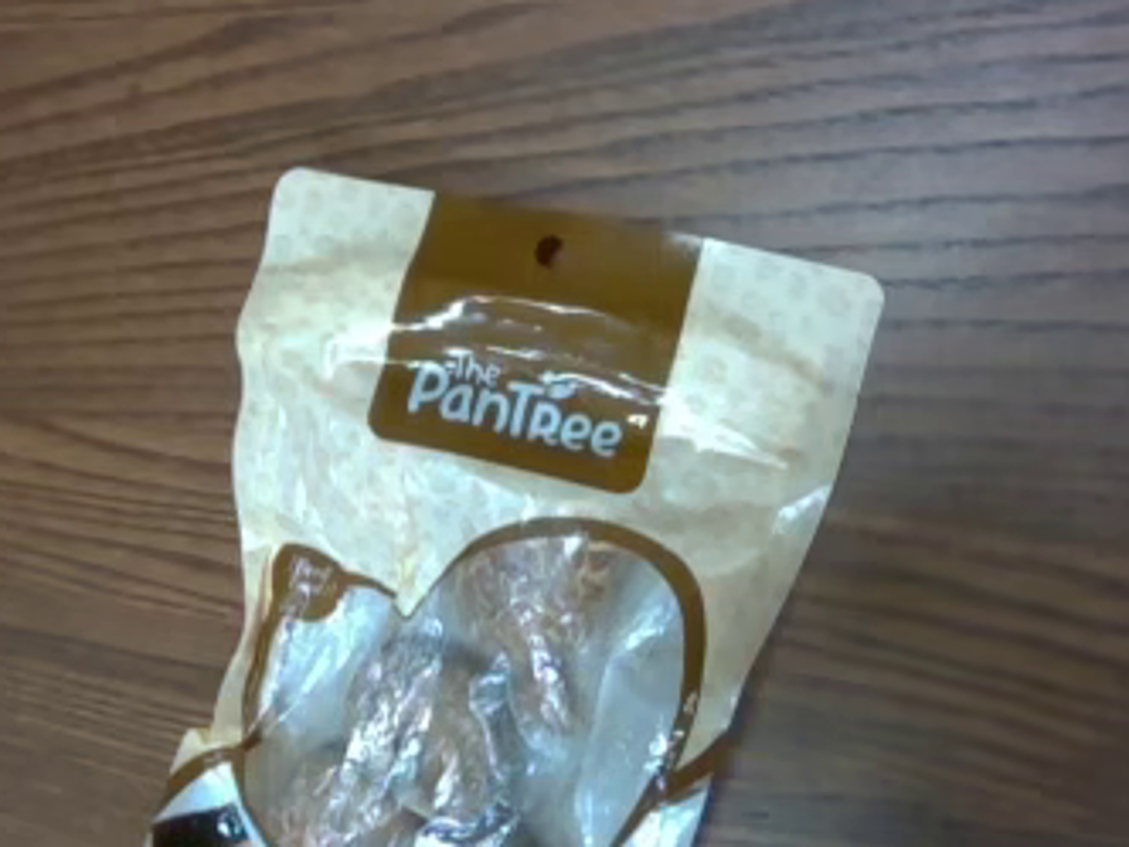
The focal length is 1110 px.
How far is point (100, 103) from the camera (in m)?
0.34
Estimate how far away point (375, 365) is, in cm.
28.0
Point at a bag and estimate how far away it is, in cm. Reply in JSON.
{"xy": [545, 416], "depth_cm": 27.2}
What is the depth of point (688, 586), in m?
0.27
